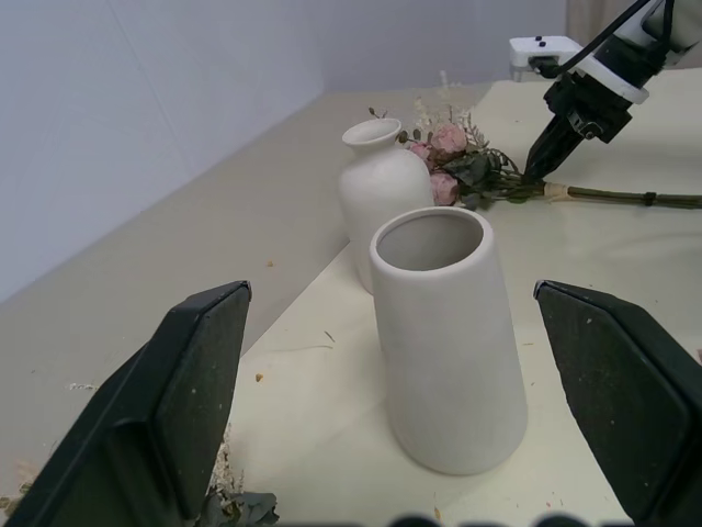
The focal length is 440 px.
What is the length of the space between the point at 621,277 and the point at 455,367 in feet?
0.690

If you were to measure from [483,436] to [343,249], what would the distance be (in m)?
0.269

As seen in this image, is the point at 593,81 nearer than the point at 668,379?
No

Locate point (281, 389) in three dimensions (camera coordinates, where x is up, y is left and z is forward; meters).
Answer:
(-0.096, 0.053, 0.333)

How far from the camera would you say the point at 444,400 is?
215 millimetres

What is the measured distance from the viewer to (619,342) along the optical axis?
72 millimetres

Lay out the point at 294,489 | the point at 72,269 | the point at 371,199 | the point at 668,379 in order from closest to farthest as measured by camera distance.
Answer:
the point at 668,379
the point at 294,489
the point at 371,199
the point at 72,269

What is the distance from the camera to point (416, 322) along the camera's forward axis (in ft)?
0.637

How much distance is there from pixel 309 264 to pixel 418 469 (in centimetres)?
25.3

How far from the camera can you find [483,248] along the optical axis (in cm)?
18.6

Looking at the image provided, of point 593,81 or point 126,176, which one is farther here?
point 126,176

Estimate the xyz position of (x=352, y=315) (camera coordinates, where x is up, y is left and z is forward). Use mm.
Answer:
(-44, -2, 380)

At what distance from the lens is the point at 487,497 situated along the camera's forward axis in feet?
0.769

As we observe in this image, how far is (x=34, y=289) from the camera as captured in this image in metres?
0.583

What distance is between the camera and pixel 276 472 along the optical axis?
27.8cm

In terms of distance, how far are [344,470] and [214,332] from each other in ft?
0.729

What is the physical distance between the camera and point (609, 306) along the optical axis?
0.077m

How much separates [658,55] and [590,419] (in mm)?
371

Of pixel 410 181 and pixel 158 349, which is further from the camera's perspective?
pixel 410 181

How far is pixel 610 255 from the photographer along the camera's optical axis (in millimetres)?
356

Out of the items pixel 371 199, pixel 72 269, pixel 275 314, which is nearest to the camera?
pixel 371 199

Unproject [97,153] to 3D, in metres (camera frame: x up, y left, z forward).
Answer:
(0.166, 0.376, 0.637)

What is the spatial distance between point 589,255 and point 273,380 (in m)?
0.281
